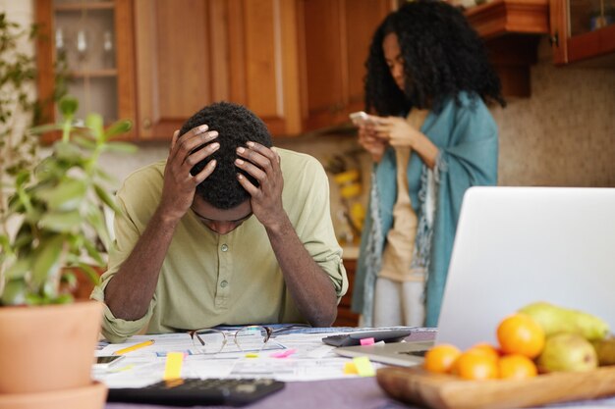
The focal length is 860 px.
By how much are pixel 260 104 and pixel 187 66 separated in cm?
40

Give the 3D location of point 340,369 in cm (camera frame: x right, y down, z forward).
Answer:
(4, 22, 114)

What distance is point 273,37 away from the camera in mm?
4098

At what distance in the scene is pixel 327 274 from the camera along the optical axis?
5.93 feet

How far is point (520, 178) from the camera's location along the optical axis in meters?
2.89

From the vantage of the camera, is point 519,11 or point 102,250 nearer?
point 519,11

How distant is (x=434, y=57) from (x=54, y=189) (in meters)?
1.98

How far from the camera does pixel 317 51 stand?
154 inches

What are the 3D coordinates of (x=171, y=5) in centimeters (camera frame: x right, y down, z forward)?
(-65, -95, 409)

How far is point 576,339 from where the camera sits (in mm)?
945

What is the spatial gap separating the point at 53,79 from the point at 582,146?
100 inches

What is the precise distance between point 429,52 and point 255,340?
4.94 ft

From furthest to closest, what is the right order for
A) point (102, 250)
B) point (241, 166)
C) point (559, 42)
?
point (102, 250), point (559, 42), point (241, 166)

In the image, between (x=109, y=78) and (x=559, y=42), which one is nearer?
(x=559, y=42)

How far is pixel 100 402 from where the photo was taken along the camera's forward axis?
0.85m

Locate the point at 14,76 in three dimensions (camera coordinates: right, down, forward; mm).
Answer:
(-1360, -597, 3994)

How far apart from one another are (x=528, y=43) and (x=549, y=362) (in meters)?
2.05

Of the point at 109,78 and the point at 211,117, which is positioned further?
the point at 109,78

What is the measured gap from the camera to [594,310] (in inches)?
43.6

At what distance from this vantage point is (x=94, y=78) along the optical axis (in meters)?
4.13

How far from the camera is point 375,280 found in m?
2.79

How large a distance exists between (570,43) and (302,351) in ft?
4.51

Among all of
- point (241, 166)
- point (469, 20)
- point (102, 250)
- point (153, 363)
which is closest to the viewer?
point (153, 363)
